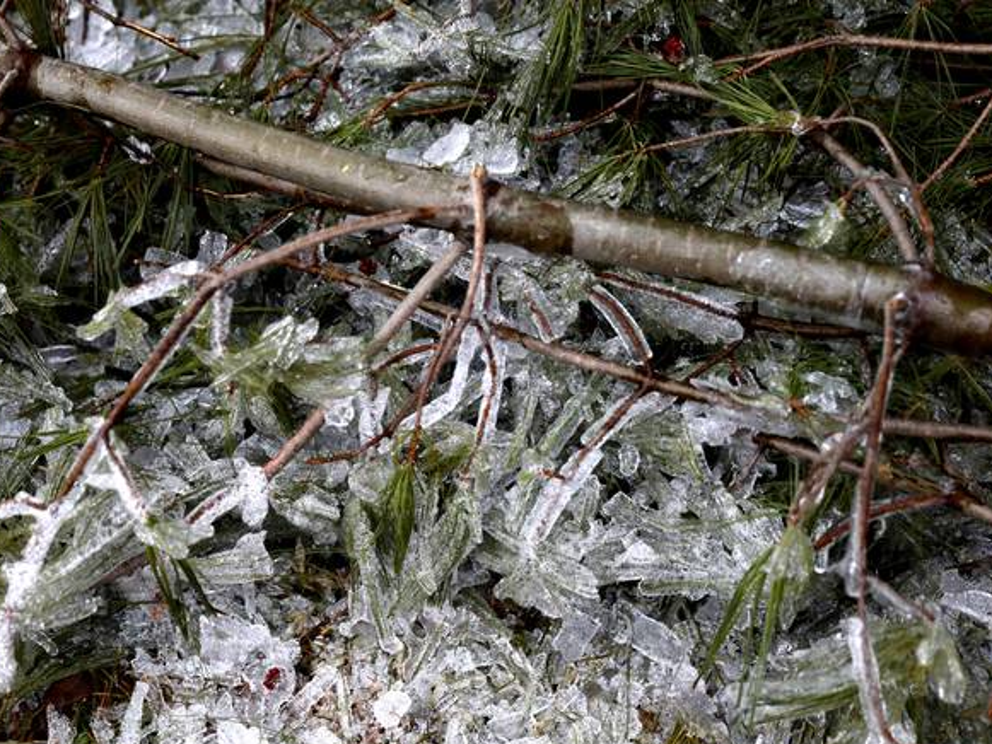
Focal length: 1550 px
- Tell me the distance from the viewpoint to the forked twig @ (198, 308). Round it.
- 71 centimeters
